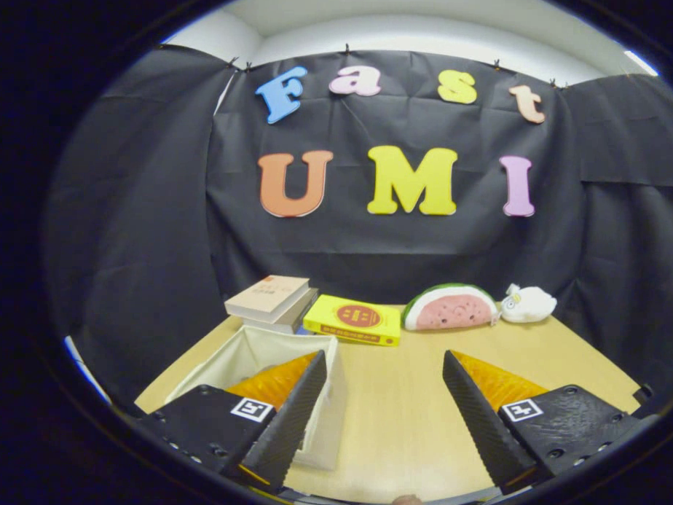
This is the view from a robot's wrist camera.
Are the camera and the small white plush toy located at 529,302 separated by more than 100 centimetres? Answer yes or no. No.
What depth does the camera see the point at 462,85 at in cm? It's 71.0 centimetres away.
I want to know how far the point at 571,170 is from the camera. (in cm) Around 60.0 centimetres.
What distance separates the yellow box located at 354,320 from the small white plush toy located at 529,302 in cm? About 55.4 centimetres, straight-line.
How far does the camera sit from the cream fabric storage box located at 263,354 in cm? About 40.9 centimetres.
